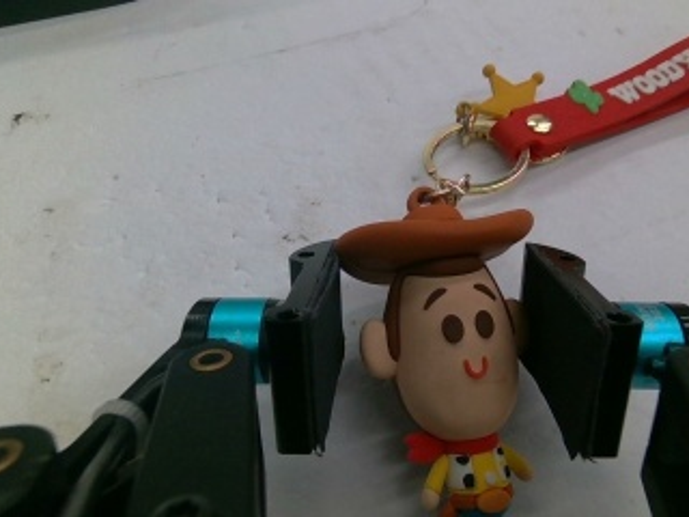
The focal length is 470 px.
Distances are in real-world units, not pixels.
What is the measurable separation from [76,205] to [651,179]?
17.4 cm

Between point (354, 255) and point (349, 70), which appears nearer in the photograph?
point (354, 255)

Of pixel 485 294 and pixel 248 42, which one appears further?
pixel 248 42

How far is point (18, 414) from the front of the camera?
0.369ft

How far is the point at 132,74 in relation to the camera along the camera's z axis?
182mm

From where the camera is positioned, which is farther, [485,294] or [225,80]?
[225,80]

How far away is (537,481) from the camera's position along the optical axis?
94 mm

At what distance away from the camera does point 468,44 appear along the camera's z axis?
0.177 metres

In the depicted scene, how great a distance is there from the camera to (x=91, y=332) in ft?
0.401

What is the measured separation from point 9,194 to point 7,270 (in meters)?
0.030

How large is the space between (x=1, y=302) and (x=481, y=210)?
0.433ft

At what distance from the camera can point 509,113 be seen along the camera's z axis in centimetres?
14.1

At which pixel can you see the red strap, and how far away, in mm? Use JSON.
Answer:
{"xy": [631, 91], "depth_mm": 138}

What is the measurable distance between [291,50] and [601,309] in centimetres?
15.8

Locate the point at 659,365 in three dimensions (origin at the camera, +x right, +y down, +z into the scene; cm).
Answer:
(4.8, 1.6, 6.7)

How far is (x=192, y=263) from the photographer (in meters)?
0.131

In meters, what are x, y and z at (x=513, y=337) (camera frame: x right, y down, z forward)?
(0.029, 0.014, 0.078)

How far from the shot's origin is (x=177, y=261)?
0.433 ft
